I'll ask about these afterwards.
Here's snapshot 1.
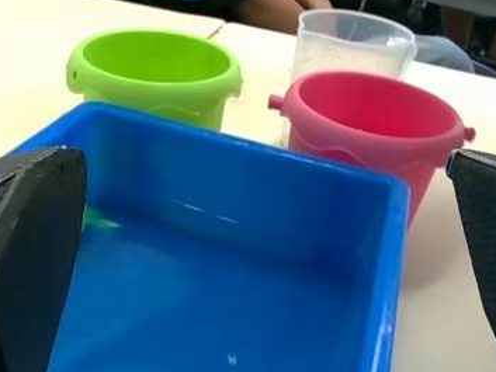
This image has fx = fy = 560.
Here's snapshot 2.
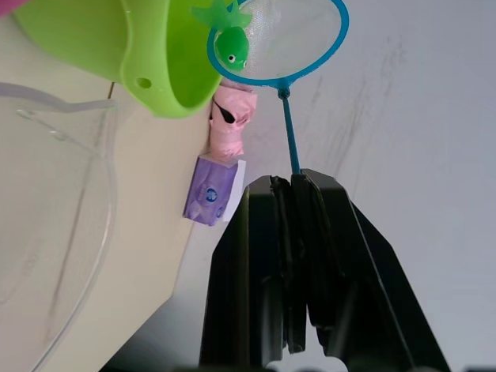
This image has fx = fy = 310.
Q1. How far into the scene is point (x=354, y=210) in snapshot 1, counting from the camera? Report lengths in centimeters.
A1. 29.8 centimetres.

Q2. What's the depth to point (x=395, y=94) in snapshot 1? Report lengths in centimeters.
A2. 38.7 centimetres.

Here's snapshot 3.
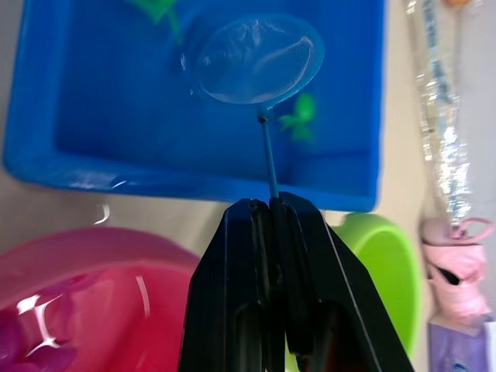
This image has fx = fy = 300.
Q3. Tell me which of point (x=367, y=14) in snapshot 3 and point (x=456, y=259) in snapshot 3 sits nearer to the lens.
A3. Point (x=367, y=14) in snapshot 3.

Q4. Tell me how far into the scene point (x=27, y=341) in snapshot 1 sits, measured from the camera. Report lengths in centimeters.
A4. 6.8 centimetres.

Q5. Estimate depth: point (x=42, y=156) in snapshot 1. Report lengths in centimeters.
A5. 8.1 centimetres.

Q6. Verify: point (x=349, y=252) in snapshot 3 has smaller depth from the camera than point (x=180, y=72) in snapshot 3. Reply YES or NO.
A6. YES.

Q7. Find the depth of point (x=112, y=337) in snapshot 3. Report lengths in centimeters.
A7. 15.9 centimetres.

